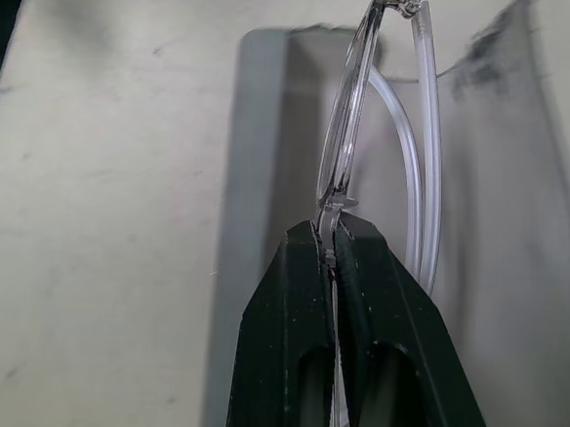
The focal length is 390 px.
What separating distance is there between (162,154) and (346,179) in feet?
0.266

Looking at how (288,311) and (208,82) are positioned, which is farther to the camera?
(208,82)

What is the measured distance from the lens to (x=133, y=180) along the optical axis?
152 millimetres

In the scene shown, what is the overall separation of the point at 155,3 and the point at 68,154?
82 millimetres

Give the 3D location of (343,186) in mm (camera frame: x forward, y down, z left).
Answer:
(111, -8, -17)

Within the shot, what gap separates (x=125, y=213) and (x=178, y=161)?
0.029 m

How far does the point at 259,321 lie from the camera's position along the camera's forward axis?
6.4 centimetres

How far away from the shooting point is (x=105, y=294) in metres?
0.140

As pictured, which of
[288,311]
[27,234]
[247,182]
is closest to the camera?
[288,311]

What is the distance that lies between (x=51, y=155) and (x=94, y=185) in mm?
24

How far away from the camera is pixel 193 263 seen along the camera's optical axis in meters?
0.142

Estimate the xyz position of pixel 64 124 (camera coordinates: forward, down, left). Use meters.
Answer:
(0.160, -0.037, 0.092)

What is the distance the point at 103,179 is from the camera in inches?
6.00

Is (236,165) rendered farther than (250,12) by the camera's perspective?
No

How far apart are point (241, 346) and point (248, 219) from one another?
0.059 metres

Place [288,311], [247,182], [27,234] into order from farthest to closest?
[27,234], [247,182], [288,311]

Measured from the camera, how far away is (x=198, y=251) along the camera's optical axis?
0.470ft

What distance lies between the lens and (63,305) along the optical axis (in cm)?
13.9

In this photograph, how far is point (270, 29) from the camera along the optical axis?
0.459 ft

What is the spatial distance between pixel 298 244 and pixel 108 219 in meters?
0.099

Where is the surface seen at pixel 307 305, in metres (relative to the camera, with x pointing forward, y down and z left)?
(0.064, 0.015, -0.004)

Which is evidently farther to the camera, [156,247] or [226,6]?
[226,6]

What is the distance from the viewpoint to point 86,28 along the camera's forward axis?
173mm
